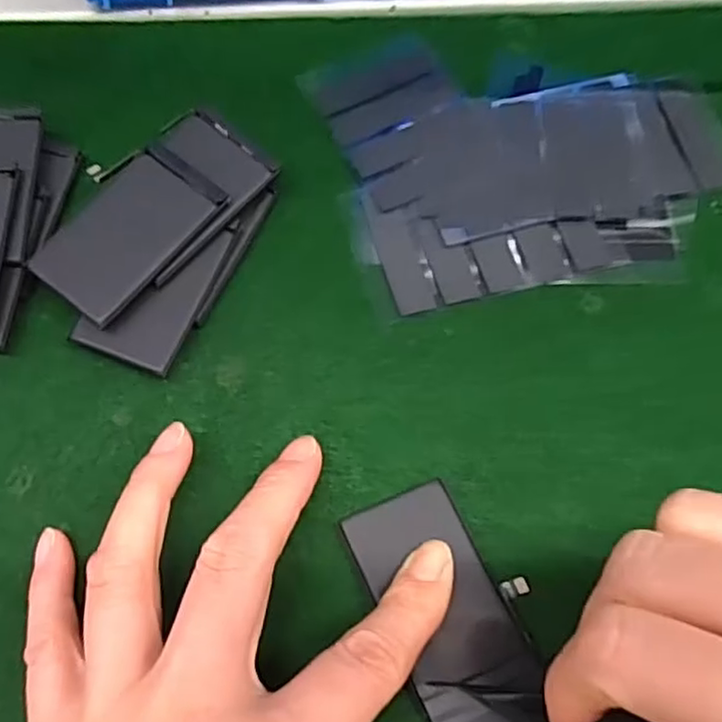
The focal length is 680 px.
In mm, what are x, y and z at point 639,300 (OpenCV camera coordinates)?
(88, -18, 236)

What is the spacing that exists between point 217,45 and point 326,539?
7.40 inches

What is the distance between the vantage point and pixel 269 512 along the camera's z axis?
167mm

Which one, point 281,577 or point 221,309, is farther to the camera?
point 221,309

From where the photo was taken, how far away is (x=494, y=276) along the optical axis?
23.2 cm

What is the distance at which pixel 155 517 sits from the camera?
16.6 centimetres

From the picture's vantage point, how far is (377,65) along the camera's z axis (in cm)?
26.4

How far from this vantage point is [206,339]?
0.212 m

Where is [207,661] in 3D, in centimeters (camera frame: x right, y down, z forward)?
(-3.5, 6.7, 14.2)

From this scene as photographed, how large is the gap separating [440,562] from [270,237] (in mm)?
118

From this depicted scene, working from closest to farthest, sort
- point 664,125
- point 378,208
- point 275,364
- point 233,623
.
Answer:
point 233,623 → point 275,364 → point 378,208 → point 664,125

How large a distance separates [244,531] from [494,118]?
17.3cm

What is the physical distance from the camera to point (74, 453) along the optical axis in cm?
19.3

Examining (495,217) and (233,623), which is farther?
(495,217)

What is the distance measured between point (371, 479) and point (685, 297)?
12.0 centimetres

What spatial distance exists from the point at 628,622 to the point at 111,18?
0.266 metres

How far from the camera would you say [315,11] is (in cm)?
27.2

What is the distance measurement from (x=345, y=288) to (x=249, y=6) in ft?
0.410

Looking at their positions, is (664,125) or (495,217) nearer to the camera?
(495,217)

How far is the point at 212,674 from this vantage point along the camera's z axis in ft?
0.461

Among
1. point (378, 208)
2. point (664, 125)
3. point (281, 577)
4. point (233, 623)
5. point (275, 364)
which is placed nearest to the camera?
point (233, 623)

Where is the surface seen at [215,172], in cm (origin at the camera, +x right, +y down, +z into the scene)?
(-4.8, -5.9, 22.0)

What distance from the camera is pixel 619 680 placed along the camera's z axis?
13.1 cm
